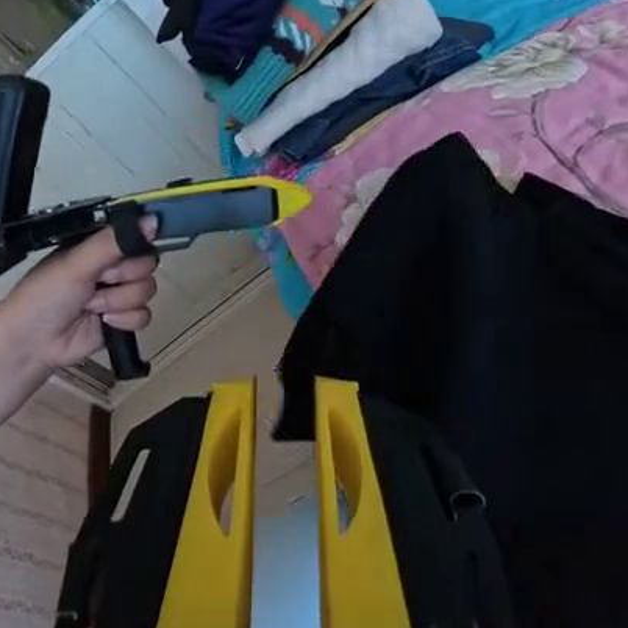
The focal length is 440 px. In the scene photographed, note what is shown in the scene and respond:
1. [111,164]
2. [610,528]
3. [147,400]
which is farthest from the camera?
[147,400]

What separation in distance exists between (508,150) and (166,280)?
4.415 feet

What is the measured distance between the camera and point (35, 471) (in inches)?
49.36

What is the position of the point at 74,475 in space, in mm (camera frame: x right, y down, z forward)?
(-898, 582, 1390)

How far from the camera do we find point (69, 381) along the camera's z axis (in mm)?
1641

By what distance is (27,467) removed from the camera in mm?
1230

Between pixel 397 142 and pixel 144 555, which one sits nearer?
pixel 144 555

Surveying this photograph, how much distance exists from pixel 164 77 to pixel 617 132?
1.119 meters

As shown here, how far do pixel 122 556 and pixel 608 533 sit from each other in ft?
0.850

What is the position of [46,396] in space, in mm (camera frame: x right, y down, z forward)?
(-1080, 302, 1525)

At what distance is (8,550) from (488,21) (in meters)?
1.746

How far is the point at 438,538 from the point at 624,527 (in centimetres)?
21.6

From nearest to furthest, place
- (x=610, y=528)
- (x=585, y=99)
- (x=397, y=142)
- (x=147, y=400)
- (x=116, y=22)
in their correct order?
(x=610, y=528) < (x=585, y=99) < (x=397, y=142) < (x=116, y=22) < (x=147, y=400)

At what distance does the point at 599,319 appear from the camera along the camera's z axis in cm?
26.6

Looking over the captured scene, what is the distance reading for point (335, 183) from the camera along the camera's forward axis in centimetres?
58.0

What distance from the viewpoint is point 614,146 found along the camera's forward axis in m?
0.372

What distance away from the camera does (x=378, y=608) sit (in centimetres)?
5.7

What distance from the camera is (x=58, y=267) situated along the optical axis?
0.238 metres

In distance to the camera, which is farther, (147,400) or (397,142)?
(147,400)

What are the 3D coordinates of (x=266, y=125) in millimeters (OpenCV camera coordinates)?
(-70, -292, 646)

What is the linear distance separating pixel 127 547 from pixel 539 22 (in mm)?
867

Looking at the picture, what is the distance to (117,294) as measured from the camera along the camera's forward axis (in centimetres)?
26.2

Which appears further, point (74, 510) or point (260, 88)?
point (74, 510)
